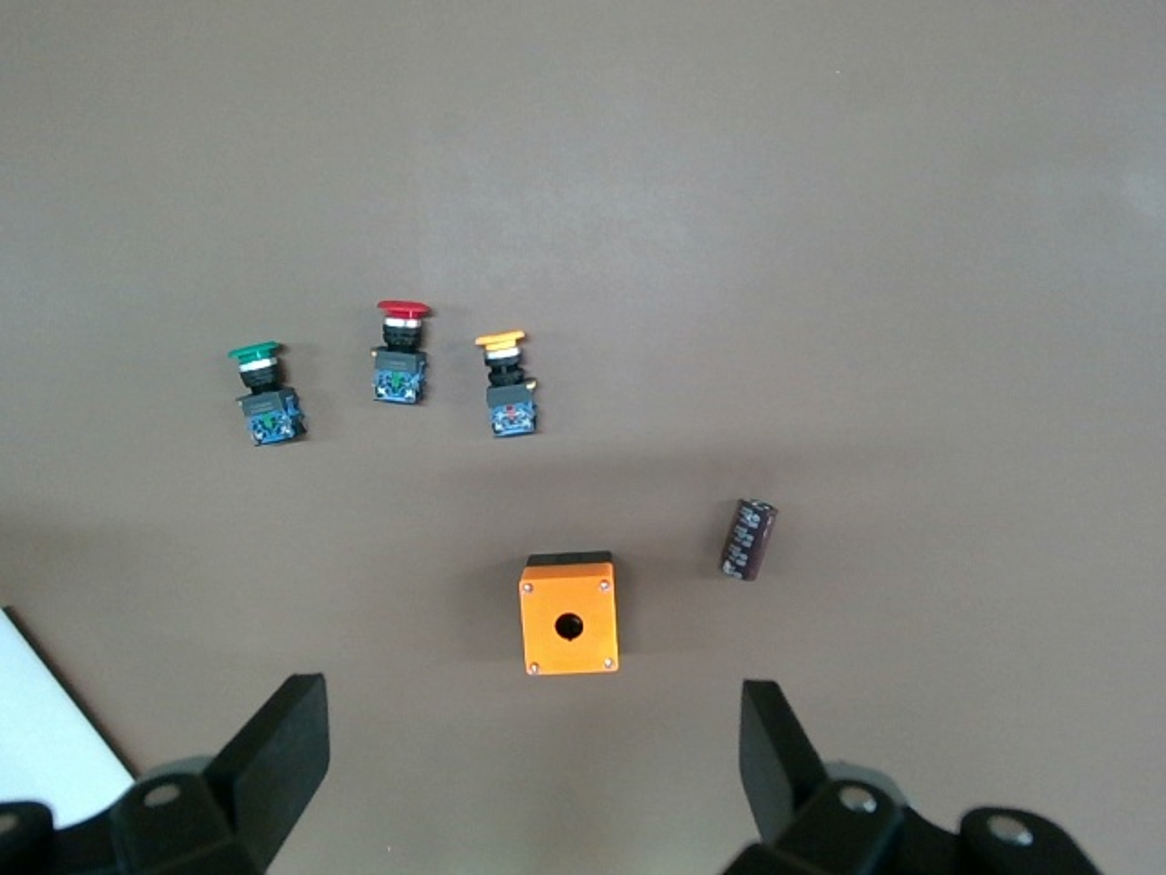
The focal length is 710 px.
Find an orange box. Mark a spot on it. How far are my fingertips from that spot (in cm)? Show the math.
Where the fingertips would meet: at (541, 697), depth ≈ 16.4 cm
Orange box: at (565, 587), depth ≈ 53.6 cm
Ahead = object depth − fingertip depth = 53.6 − 16.4 = 37.2 cm
Right of the fingertips ≈ -0.6 cm
Down from the fingertips ≈ 5.2 cm
Distance = √(ahead² + right² + down²) = √(37.2² + (-0.6)² + 5.2²) = 37.6 cm
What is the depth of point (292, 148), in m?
0.541
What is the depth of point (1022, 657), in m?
0.604
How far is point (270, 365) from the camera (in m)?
0.553
